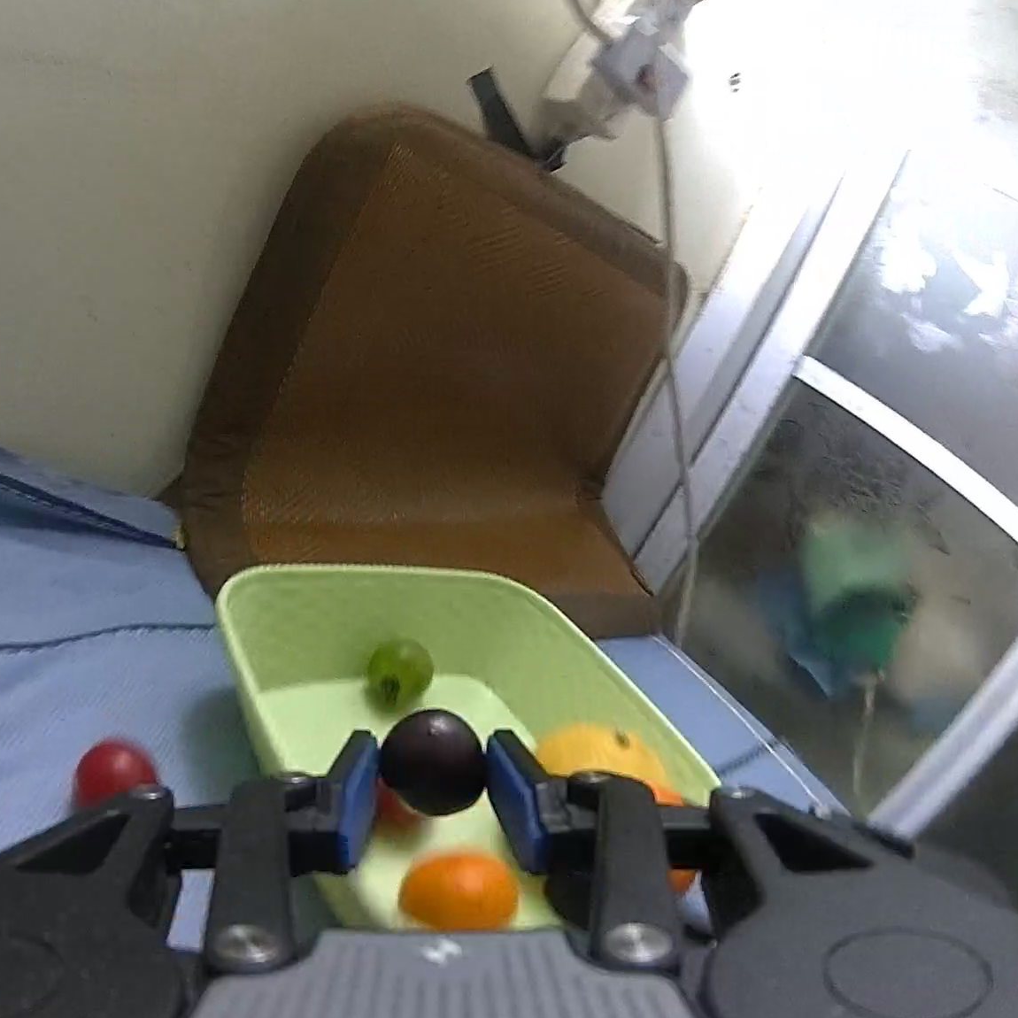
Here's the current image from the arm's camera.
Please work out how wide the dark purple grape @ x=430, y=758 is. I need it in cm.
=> 2.6 cm
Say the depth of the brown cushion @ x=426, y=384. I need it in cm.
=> 40.0 cm
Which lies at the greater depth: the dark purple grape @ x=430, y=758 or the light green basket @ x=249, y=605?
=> the light green basket
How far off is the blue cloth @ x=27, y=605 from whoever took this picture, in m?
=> 0.243 m
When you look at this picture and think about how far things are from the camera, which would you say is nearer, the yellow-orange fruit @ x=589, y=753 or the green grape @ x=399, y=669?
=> the yellow-orange fruit
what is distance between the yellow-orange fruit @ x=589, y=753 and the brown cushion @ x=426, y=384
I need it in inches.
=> 10.4 in
